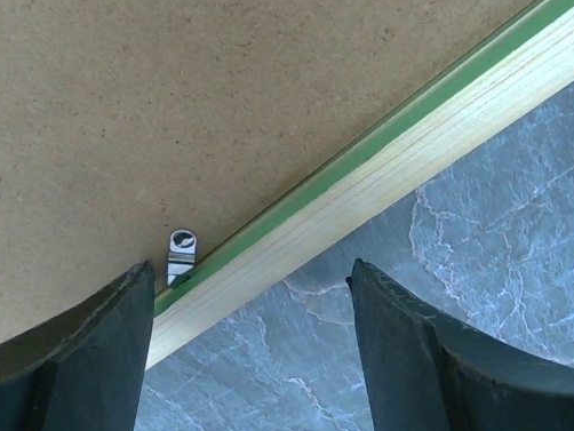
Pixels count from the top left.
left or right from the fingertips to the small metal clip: left
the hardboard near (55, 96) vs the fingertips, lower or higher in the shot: higher
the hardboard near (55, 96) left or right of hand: left
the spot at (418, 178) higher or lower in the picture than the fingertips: higher
